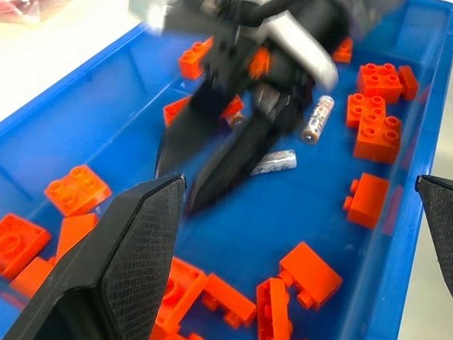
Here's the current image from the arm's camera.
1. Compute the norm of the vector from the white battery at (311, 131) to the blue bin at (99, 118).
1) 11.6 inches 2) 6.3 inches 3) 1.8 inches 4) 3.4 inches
2) 6.3 inches
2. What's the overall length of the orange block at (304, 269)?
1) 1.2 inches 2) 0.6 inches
1) 1.2 inches
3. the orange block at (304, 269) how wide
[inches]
0.8 inches
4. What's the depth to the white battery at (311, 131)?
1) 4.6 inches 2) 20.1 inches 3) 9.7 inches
3) 9.7 inches
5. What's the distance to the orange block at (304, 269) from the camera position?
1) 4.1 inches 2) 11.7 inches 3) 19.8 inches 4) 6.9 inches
4) 6.9 inches
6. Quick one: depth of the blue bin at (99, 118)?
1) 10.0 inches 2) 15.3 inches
1) 10.0 inches
